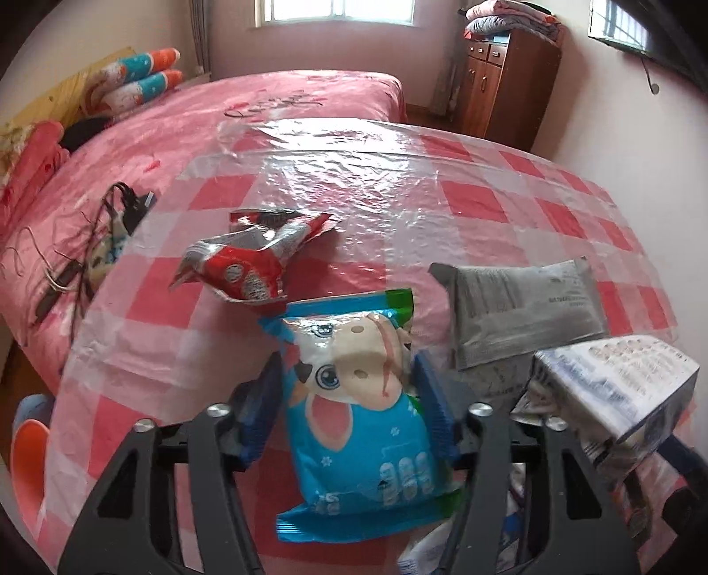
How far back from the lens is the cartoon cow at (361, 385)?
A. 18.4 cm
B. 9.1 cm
B
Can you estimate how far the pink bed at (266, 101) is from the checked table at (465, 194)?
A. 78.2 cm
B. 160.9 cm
A
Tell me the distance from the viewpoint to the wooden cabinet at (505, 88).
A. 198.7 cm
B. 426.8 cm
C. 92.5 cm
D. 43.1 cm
C
